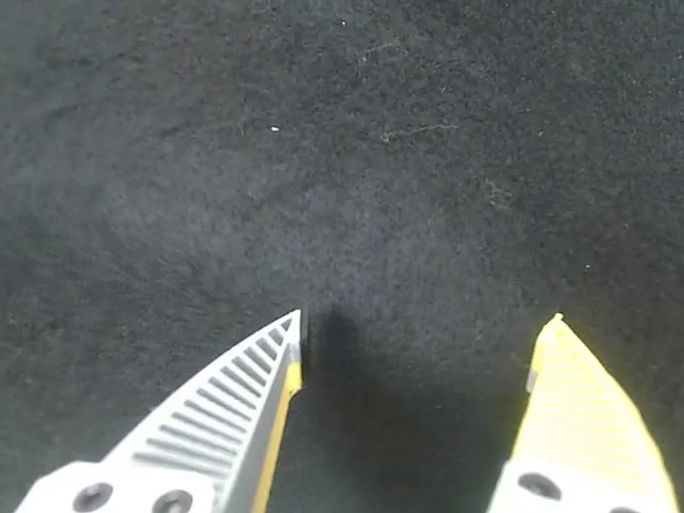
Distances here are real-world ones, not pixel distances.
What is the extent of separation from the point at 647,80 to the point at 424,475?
15.9 centimetres

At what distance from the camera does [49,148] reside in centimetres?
16.1

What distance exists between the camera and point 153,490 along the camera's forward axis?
70 mm

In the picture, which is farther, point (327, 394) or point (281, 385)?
point (327, 394)

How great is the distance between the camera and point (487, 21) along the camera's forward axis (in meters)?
0.174

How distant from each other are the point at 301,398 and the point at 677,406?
127mm

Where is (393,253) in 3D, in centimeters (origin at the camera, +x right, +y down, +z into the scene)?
(2.1, 0.1, 16.3)

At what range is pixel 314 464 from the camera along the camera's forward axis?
155 millimetres

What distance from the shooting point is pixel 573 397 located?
100 millimetres

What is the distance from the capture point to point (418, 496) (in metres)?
0.156

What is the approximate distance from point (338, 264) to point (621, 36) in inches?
5.21

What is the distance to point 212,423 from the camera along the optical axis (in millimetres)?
90

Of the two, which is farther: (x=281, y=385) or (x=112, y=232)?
(x=112, y=232)

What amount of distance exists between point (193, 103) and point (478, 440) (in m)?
0.146

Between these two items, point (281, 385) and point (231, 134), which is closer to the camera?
point (281, 385)

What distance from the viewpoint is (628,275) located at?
6.61 inches

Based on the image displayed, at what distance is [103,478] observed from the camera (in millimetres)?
72

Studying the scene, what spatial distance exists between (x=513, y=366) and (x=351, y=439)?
0.059 metres

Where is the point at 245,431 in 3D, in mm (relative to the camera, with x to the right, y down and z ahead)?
(-16, 33, 89)

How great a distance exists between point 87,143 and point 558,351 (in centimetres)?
15.4

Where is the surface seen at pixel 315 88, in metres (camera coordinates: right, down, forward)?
(-0.005, -0.056, 0.167)
